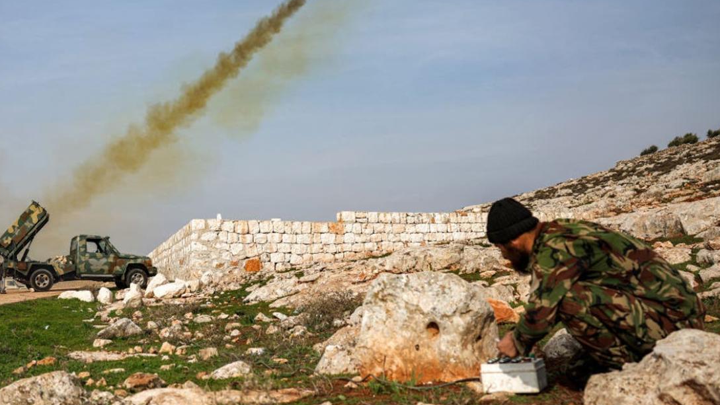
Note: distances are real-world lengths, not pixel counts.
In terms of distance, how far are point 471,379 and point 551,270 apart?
61.9 inches

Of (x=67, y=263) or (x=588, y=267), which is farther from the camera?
(x=67, y=263)

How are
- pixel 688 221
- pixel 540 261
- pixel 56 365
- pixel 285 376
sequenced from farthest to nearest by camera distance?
pixel 688 221
pixel 56 365
pixel 285 376
pixel 540 261

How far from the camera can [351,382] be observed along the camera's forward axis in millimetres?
6100

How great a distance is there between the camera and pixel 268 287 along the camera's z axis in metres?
16.2

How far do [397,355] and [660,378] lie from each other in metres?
2.43

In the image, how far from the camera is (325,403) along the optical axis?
4972 mm

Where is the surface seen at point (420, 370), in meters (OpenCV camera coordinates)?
(0.54, 1.49, 6.04)

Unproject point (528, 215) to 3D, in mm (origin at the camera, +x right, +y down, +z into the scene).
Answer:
(1209, 95, 4899)

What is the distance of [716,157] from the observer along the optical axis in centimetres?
3194

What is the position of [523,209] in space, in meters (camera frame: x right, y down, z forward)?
(1.18, 0.05, 4.90)

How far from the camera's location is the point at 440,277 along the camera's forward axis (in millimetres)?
6335

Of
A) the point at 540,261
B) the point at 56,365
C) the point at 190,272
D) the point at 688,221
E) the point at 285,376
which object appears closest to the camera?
the point at 540,261

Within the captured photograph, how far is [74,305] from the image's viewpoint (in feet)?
54.3

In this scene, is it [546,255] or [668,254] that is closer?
[546,255]

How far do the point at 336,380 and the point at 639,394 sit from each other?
2849 mm

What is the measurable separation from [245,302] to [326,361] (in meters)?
9.04

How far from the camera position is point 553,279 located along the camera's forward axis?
4.68 metres

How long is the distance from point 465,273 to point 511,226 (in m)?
9.87

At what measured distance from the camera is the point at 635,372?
14.5 ft

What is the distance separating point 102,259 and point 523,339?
20161mm

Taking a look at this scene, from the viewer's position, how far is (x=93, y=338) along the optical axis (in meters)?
11.0
